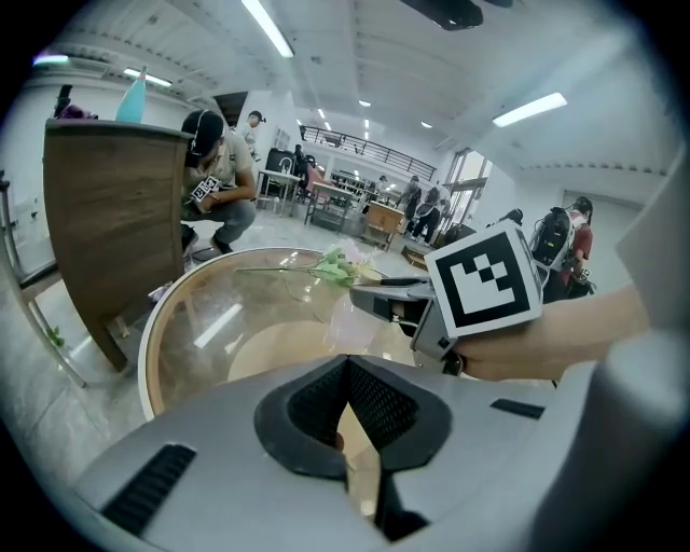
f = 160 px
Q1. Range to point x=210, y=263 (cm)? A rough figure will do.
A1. about 29 centimeters

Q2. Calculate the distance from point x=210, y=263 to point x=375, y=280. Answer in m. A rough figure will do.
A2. about 0.34 meters

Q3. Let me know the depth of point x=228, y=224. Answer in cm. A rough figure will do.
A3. about 88 centimeters

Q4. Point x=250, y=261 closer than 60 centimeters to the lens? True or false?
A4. true

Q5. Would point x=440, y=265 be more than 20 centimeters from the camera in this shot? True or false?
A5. false

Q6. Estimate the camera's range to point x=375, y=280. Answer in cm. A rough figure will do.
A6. about 22 centimeters

